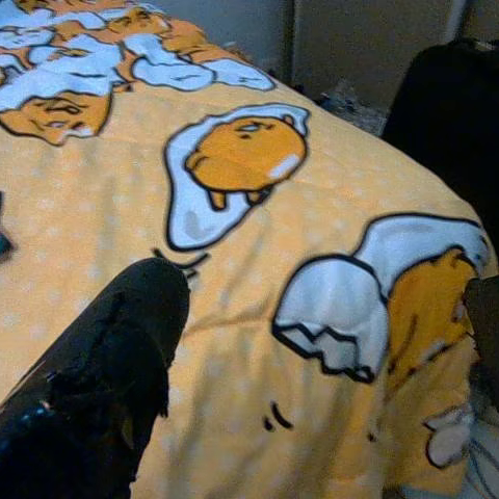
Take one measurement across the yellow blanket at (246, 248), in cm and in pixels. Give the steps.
Actual span ≈ 42.5 cm
Endpoints: (17, 248), (489, 248)
Span in the image = 489 - 17 = 472 px
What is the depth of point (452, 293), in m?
0.40
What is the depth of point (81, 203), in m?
0.35
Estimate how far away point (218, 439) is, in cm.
28.7
